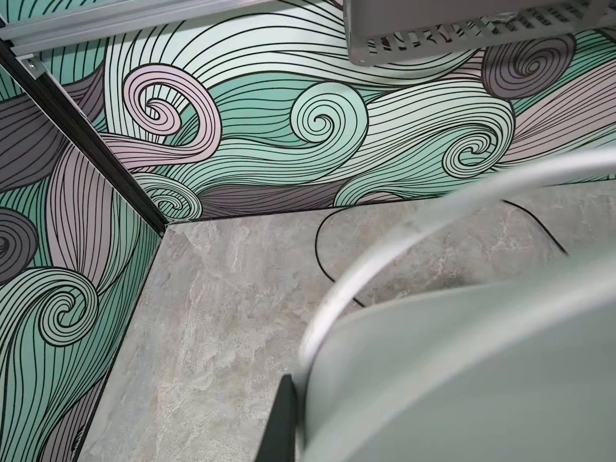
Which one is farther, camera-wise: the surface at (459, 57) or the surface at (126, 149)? The surface at (126, 149)
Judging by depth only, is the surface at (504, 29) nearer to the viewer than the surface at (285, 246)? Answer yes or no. Yes
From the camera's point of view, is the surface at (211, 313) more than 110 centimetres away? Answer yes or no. No
